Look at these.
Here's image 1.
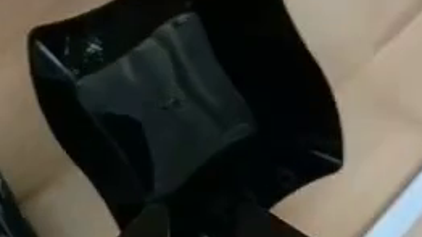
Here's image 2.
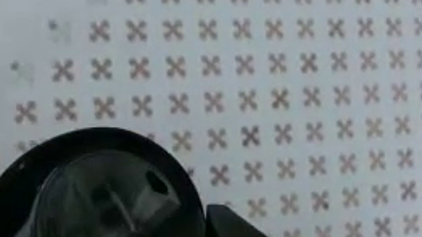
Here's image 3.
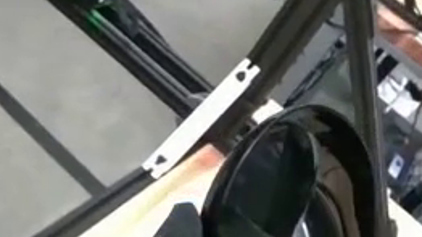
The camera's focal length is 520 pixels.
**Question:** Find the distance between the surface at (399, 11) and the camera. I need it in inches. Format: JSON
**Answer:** {"result_in": 59.6}

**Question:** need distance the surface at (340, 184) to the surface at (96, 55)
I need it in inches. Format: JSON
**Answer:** {"result_in": 81.1}

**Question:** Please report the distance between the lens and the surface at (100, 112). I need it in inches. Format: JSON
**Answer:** {"result_in": 73.8}

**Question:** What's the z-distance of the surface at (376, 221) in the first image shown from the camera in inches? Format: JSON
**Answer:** {"result_in": 9.3}

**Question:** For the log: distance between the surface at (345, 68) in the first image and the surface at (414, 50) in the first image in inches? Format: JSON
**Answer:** {"result_in": 1.5}

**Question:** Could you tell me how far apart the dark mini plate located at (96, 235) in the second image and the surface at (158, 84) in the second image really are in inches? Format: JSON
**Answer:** {"result_in": 2.4}

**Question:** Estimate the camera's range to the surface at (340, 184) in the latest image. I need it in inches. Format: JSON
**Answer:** {"result_in": 5.9}

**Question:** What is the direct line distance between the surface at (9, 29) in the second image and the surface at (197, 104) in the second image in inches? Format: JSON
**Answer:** {"result_in": 2.3}

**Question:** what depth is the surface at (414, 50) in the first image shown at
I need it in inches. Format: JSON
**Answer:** {"result_in": 9.5}

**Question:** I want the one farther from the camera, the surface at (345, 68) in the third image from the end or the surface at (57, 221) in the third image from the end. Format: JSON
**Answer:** {"result": "surface at (345, 68) in the third image from the end"}

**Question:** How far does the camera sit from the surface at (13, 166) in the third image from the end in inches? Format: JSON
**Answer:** {"result_in": 6.8}

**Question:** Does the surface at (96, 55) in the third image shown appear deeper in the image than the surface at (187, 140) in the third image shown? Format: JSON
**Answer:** {"result": true}

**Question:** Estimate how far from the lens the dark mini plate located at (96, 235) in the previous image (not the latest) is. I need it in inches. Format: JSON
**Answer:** {"result_in": 4.3}

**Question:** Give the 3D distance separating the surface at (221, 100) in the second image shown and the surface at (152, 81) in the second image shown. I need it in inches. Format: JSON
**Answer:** {"result_in": 0.9}

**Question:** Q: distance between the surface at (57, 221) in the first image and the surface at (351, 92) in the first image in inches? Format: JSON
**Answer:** {"result_in": 5.2}

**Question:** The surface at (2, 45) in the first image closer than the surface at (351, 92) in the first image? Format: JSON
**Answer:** {"result": true}

